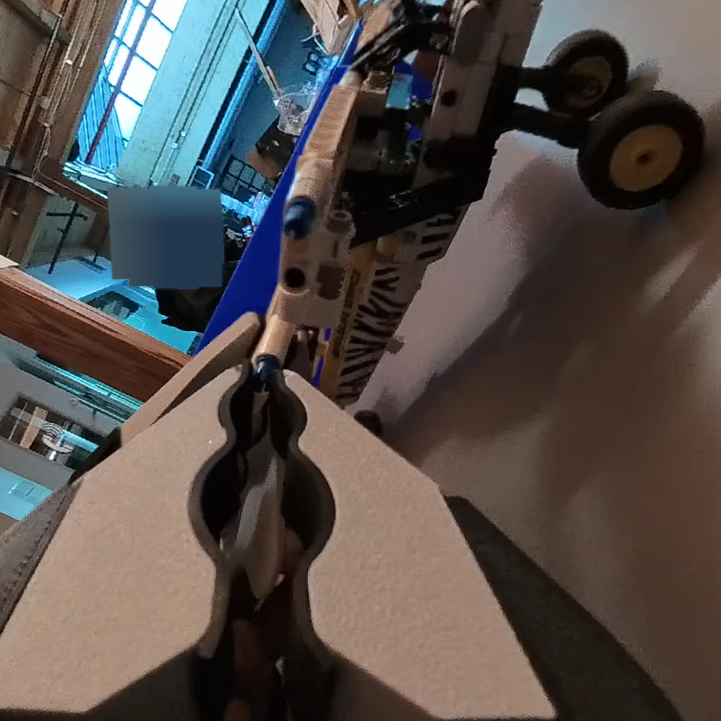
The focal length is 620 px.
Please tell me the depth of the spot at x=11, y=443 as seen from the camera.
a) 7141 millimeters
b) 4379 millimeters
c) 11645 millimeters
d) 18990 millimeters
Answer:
b)
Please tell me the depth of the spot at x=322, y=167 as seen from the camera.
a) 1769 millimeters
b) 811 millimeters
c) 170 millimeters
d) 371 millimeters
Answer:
c)
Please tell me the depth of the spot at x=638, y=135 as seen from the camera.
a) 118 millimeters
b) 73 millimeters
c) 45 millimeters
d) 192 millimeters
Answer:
d)
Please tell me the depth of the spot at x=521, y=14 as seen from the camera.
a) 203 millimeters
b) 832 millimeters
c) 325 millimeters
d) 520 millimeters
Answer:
a)
